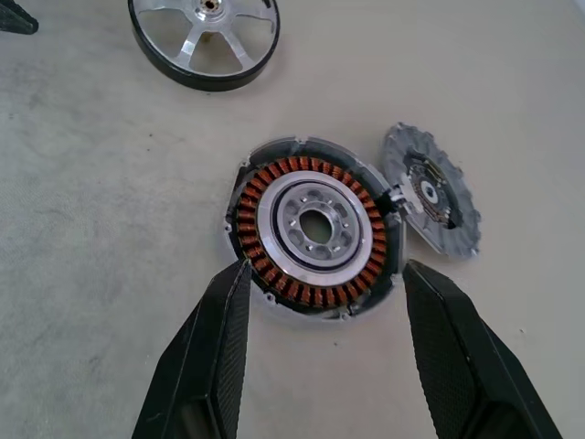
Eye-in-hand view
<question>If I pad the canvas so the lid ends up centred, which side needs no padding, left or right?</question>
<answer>Left.</answer>
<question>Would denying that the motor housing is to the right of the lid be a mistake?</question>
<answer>No.</answer>
